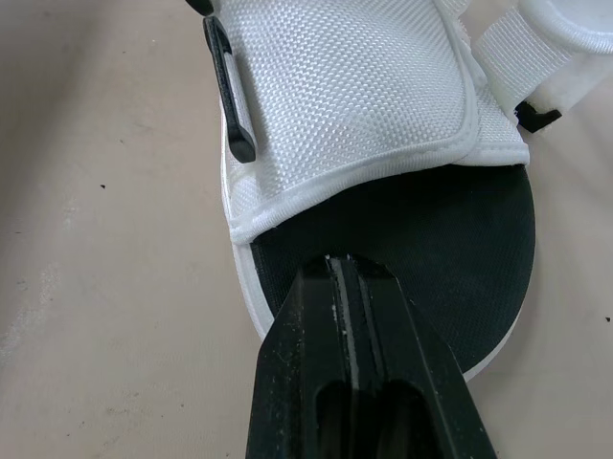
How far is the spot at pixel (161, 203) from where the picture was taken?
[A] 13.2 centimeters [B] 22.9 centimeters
[A]
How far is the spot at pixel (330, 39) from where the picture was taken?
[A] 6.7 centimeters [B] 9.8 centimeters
[B]
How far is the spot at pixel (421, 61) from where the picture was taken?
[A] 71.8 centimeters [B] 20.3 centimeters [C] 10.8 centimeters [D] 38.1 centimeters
[C]
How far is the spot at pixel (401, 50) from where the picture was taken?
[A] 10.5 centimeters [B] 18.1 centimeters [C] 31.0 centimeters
[A]
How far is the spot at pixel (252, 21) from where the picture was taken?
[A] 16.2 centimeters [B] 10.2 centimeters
[B]
